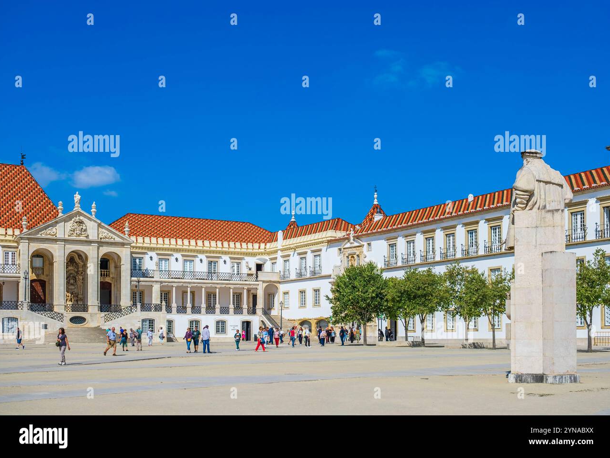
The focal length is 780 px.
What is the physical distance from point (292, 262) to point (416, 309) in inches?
1072

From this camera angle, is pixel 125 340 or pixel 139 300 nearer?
pixel 125 340

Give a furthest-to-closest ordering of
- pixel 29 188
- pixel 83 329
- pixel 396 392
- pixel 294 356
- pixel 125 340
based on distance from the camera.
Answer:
1. pixel 29 188
2. pixel 83 329
3. pixel 125 340
4. pixel 294 356
5. pixel 396 392

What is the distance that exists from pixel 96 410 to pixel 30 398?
2767 millimetres

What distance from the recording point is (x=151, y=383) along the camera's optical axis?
1744cm

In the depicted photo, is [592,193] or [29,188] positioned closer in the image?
[592,193]

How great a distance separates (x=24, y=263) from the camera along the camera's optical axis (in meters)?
62.6

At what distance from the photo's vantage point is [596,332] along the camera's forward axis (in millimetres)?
44256

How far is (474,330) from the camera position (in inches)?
2069

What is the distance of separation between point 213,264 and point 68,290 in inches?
576

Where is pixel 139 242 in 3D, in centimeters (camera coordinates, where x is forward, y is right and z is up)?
(7252, -1547, -127)

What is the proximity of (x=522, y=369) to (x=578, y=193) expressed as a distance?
32.7 metres

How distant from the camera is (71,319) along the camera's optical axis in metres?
62.6

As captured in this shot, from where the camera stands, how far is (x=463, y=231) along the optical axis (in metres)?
55.7

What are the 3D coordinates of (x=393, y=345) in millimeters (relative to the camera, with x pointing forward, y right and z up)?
(48960, 5617, -7353)

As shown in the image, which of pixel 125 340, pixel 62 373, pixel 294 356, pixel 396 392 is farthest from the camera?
pixel 125 340

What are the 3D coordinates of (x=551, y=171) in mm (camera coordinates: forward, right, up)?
(16851, 5354, 1253)

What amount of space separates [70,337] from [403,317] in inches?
990

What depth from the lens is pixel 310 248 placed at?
71437 mm

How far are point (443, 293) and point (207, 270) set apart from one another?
34.0 m

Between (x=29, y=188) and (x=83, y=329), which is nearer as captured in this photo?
(x=83, y=329)

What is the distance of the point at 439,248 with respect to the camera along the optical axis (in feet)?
190

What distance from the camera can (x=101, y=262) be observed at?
7190 centimetres
